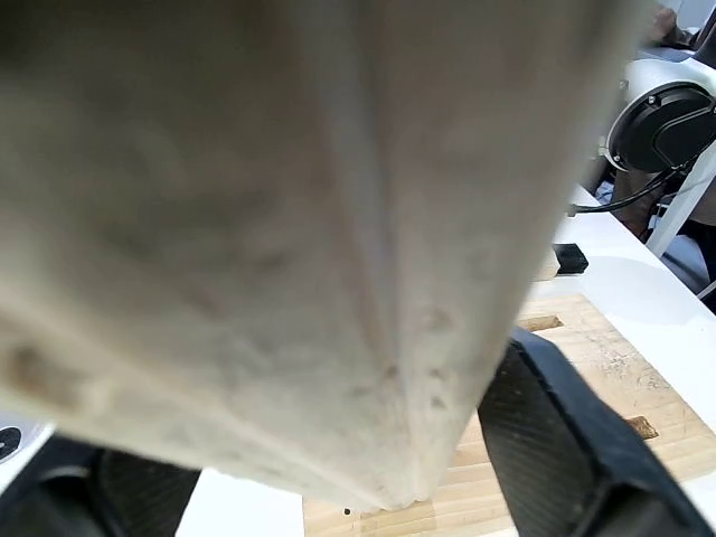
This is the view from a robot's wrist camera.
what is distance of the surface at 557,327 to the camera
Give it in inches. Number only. 12.1
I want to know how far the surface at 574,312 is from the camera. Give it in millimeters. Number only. 318
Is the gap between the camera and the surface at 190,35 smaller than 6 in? yes
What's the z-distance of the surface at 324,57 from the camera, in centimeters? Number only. 6.1
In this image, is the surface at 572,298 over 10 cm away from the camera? yes
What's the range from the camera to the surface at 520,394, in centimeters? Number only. 6.2
